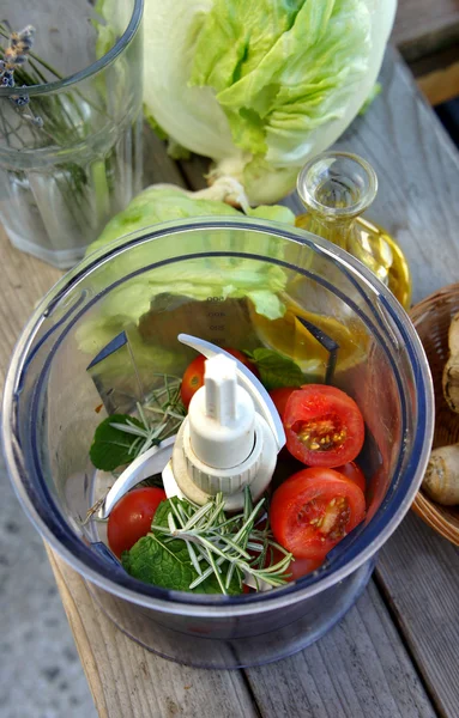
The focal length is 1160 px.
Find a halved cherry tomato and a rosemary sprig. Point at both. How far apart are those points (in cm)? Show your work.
Halved cherry tomato: at (315, 511), depth ≈ 43.6 cm
Rosemary sprig: at (224, 542), depth ≈ 43.2 cm
Offset in the image plane ≈ 3.6 cm
Depth offset = 43.6 − 43.2 = 0.4 cm
Distance = √(offset in the image plane² + depth offset²) = √(3.6² + 0.4²) = 3.6 cm
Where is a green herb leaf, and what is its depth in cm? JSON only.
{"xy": [169, 560], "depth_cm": 42.8}
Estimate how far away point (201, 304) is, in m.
0.50
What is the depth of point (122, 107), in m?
0.53
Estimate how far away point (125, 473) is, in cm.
46.1
